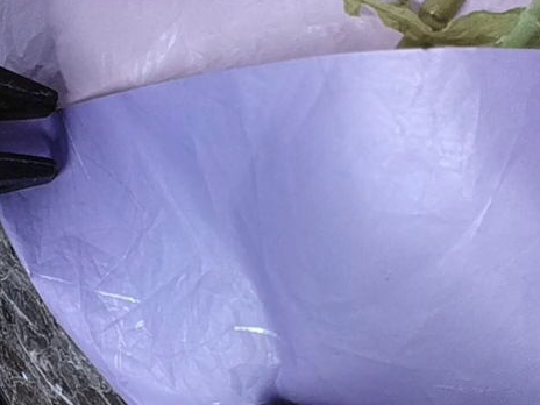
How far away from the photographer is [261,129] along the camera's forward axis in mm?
97

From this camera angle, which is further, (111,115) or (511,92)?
(111,115)

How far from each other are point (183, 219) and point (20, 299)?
110mm

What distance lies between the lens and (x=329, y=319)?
0.090 metres

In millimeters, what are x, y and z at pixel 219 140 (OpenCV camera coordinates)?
(-13, -16, 102)

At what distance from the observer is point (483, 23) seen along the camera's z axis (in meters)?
0.071

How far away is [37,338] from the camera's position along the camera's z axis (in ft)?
0.498

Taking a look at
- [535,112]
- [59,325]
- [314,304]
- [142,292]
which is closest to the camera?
[535,112]

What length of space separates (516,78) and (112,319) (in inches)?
5.13

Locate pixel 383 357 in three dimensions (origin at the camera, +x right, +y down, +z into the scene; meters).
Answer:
(0.027, 0.036, 0.086)

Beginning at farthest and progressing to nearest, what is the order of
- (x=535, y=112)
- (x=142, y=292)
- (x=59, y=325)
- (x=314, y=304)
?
(x=59, y=325) → (x=142, y=292) → (x=314, y=304) → (x=535, y=112)

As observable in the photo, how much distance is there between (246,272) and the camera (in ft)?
0.330

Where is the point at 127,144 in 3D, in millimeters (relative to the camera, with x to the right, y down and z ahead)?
(-43, -18, 115)

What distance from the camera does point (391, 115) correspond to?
0.270 feet

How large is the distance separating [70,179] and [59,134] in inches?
0.72

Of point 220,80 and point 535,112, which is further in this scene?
point 220,80

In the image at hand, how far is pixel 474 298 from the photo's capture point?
0.252 ft

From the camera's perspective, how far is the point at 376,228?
85 millimetres

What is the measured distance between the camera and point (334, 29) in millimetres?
87

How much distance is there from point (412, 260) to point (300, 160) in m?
0.034

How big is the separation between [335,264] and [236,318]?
3.1 cm

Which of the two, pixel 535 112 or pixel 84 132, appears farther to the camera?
pixel 84 132

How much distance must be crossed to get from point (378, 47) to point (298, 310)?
64 mm
